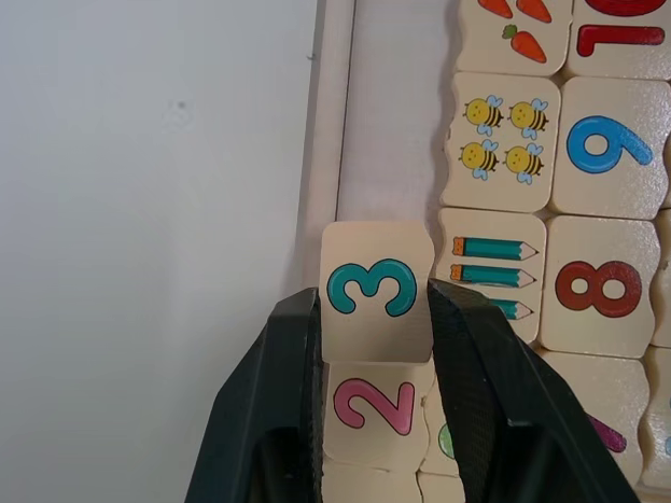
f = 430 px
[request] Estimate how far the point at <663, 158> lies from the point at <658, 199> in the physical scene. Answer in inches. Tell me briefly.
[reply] The distance of the point at <658, 199> from the point at <663, 158> is about 0.4 in.
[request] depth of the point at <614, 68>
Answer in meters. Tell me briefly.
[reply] The depth of the point at <614, 68> is 0.108 m.
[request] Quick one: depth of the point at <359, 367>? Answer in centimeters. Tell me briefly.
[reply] The distance from the camera to the point at <359, 367> is 11.6 cm.
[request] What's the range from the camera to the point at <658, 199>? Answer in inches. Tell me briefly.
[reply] Along the camera's viewing axis, the point at <658, 199> is 4.2 in out.
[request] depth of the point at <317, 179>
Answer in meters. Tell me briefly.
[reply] Looking through the camera, the point at <317, 179> is about 0.119 m away.
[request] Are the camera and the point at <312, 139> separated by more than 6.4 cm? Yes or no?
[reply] Yes.
